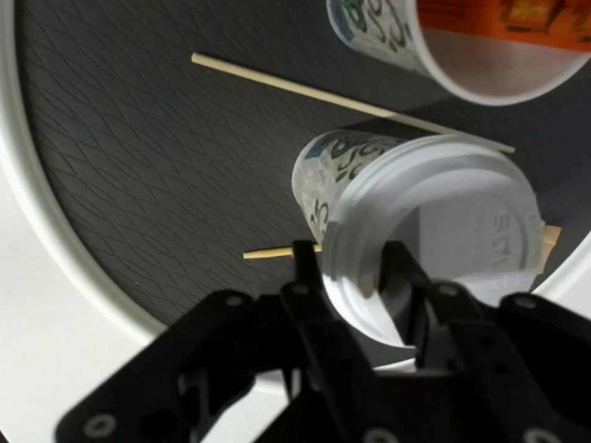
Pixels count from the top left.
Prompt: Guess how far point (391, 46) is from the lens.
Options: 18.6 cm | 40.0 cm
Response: 18.6 cm

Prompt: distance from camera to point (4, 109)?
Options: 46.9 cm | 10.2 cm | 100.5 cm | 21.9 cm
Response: 21.9 cm

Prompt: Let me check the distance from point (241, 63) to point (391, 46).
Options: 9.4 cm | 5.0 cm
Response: 9.4 cm

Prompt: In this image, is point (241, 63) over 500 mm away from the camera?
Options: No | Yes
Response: No

